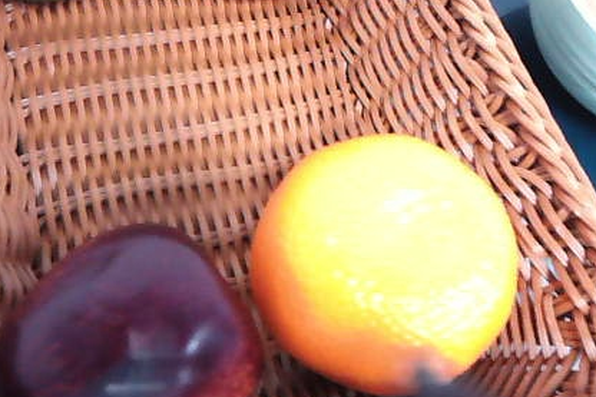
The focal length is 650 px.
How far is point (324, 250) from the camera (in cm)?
17.1
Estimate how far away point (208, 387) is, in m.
0.155
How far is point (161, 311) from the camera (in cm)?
15.2
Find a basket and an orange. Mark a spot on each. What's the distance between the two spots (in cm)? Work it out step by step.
Basket: pixel (22, 129), depth ~ 23.0 cm
Orange: pixel (386, 258), depth ~ 16.9 cm
Gap in the image plane ~ 12.6 cm
Depth gap = 23.0 - 16.9 = 6.1 cm
Distance = sqrt(gap in the image plane**2 + depth gap**2) = sqrt(12.6**2 + 6.1**2) = 14.0 cm
